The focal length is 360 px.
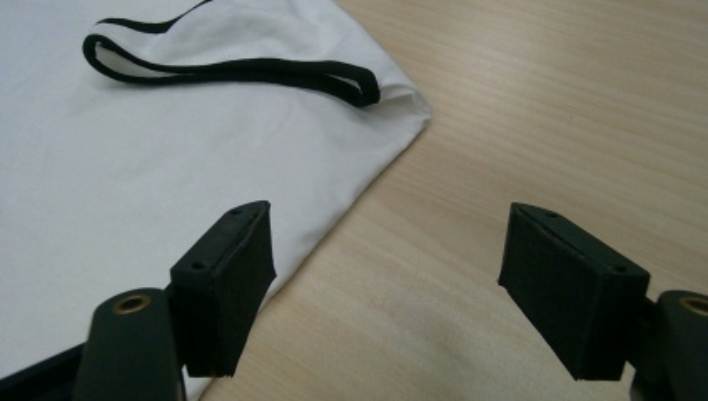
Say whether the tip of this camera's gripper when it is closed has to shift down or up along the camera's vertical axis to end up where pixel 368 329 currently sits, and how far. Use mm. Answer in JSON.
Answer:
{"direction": "down", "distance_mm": 45}

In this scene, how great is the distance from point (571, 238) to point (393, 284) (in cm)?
8.8

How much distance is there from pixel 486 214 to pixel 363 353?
0.273 ft

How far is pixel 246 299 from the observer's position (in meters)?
0.078

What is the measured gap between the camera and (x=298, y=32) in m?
0.240

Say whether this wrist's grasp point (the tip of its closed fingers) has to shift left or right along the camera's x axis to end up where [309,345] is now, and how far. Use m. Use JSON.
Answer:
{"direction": "left", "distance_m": 0.026}

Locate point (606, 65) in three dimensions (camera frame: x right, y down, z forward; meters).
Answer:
(0.153, -0.081, 0.217)

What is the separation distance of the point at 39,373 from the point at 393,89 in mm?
178

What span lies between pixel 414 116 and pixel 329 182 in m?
0.062

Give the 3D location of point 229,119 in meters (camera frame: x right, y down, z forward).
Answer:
(-0.069, -0.045, 0.202)

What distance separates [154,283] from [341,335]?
83 millimetres

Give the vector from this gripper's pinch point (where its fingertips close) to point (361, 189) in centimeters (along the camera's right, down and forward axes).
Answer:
(-0.5, -1.2, 6.4)

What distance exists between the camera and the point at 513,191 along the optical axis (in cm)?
17.5

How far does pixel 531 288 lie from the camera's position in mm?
83

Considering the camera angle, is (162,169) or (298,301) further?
(162,169)

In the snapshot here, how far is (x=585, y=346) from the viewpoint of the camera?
0.223 feet

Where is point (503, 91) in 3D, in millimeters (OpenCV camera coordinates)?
(87, -63, 209)

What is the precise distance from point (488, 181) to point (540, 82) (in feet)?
0.266

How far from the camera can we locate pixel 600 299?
0.065 meters

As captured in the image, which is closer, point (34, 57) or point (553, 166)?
point (553, 166)

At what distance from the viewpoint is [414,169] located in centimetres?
18.3

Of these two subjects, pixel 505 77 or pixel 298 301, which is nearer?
pixel 298 301

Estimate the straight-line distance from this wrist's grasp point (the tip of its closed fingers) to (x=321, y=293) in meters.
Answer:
0.056

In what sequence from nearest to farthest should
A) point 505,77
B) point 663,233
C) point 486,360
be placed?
point 486,360, point 663,233, point 505,77

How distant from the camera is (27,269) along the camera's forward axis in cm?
16.1

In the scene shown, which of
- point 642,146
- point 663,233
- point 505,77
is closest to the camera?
point 663,233

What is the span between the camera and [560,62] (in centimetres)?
22.0
